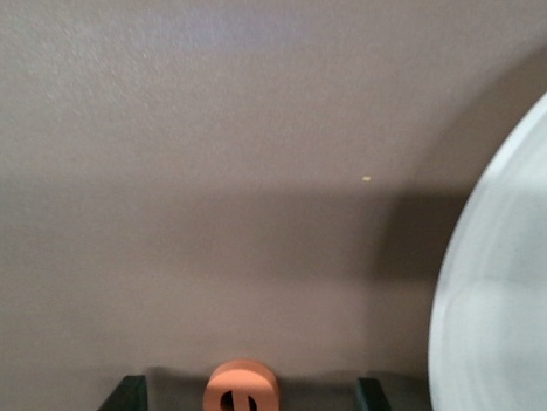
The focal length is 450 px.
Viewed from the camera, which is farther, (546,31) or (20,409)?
(20,409)

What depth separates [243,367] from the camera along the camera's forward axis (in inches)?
5.89

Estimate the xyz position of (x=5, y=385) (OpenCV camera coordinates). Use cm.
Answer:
(-9.6, 6.4, 15.9)

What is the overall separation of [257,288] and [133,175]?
5.4 cm

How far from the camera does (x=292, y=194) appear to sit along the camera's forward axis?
0.145 m

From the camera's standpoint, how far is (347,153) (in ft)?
0.468

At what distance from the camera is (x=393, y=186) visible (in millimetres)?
143

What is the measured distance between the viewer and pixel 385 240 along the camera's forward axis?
0.145 metres

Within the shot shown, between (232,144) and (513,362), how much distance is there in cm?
11.6

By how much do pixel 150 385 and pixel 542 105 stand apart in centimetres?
14.8

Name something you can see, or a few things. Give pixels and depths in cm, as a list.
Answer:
- beige plate [492, 255]: 13.8 cm
- brown desk [199, 124]: 14.4 cm

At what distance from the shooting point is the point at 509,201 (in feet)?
0.441

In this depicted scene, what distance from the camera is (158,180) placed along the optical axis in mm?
147

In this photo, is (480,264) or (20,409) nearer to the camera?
(480,264)

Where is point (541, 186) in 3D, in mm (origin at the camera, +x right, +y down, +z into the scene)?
(82, -6, 136)

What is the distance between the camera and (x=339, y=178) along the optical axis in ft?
0.471
